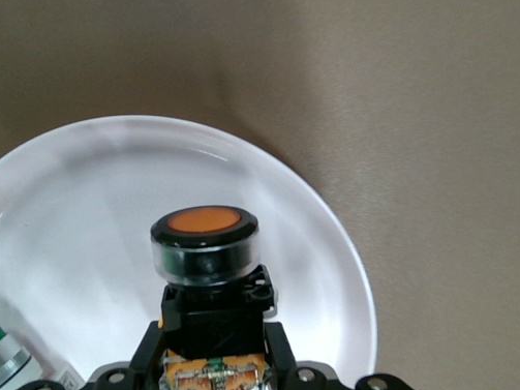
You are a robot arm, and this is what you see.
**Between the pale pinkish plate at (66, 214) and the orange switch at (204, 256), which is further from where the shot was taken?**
the pale pinkish plate

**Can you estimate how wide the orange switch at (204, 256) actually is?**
~3.3 centimetres

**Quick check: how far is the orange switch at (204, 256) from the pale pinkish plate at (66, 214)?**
~8.0 centimetres

